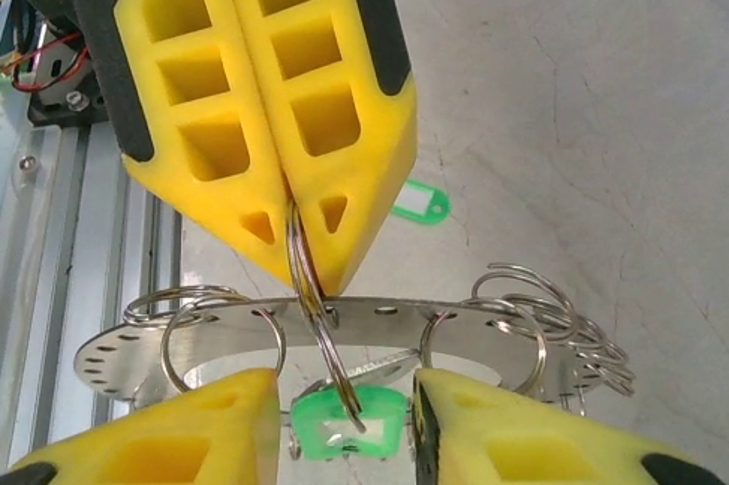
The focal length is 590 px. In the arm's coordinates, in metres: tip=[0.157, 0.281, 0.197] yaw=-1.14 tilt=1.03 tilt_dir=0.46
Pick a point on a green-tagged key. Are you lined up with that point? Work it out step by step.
Green-tagged key: at (346, 428)
Spot straight below the gripper: (349, 417)
Gap right in the image ≈ 0.000 m
Gap up in the image ≈ -0.001 m
Image right, in the arm's axes = (cos(yaw), sin(yaw)) = (cos(-1.14), sin(-1.14)) = (0.418, -0.909)
Image up, in the arm's axes = (-sin(yaw), cos(yaw)) = (0.909, 0.418)
Move = gap right * image right + gap up * image up = 0.000 * (0.418, -0.909) + (-0.001) * (0.909, 0.418) = (-0.001, 0.000) m
New position = tip + move = (0.157, 0.281) + (-0.001, 0.000) = (0.156, 0.281) m
Distance to move = sqrt((-0.001)^2 + 0.000^2) = 0.001 m
Lined up (within 0.02 m)? 0.001 < 0.02, so yes
